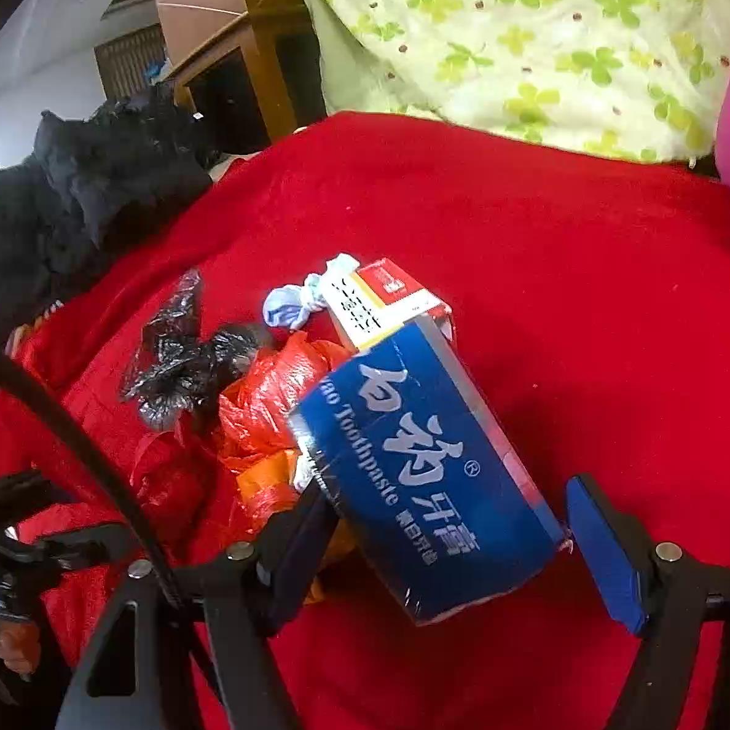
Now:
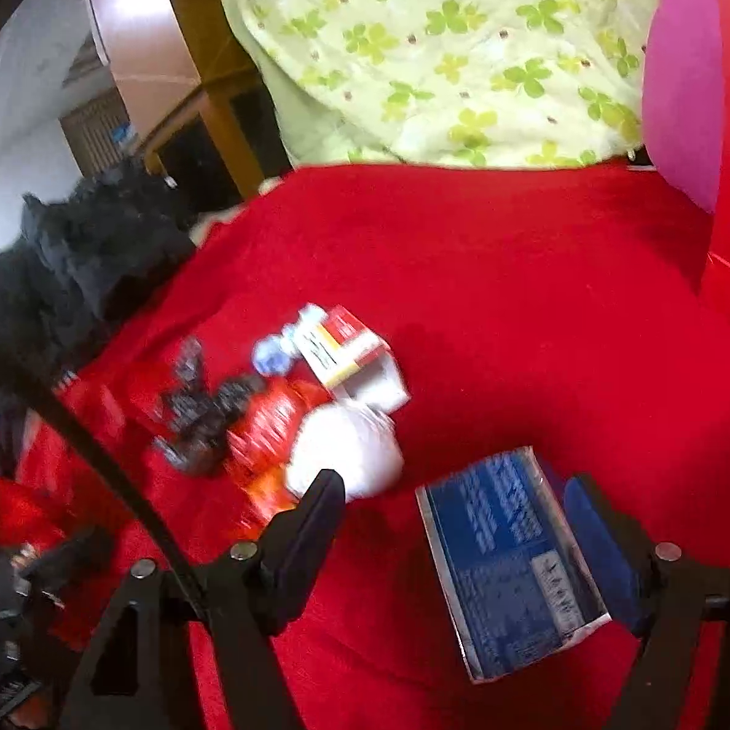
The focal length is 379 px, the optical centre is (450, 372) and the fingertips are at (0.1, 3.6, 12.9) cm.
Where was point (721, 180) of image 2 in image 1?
out of view
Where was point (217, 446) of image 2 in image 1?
[203, 406]
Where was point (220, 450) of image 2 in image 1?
[208, 412]
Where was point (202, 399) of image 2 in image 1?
[191, 346]
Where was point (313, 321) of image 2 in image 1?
[345, 272]
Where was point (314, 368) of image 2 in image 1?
[347, 327]
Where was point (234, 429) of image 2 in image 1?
[228, 392]
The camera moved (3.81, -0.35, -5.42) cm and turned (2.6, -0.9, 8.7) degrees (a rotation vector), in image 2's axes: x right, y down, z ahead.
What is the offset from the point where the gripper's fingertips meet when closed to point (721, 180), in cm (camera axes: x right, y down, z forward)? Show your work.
Match in image 1: out of view, so can't triangulate
Estimated depth ≈ 16.7 cm
Right of the camera ≈ 16.9 cm
Down from the camera ≈ -11.9 cm
From the fingertips = (right, down, depth) − fingertips = (16.9, -11.9, 16.7) − (0.1, 3.6, 12.9) = (16.8, -15.5, 3.8) cm
Would closing now pinch that exact spot? no
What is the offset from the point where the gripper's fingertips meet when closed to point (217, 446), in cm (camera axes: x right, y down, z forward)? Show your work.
Match in image 1: (203, 406)
Lens distortion: too large to triangulate
Estimated depth ≈ 26.8 cm
Right of the camera ≈ -19.4 cm
Down from the camera ≈ 6.1 cm
From the fingertips = (right, down, depth) − fingertips = (-19.4, 6.1, 26.8) − (0.1, 3.6, 12.9) = (-19.5, 2.5, 13.9) cm
Would closing now pinch that exact spot? no
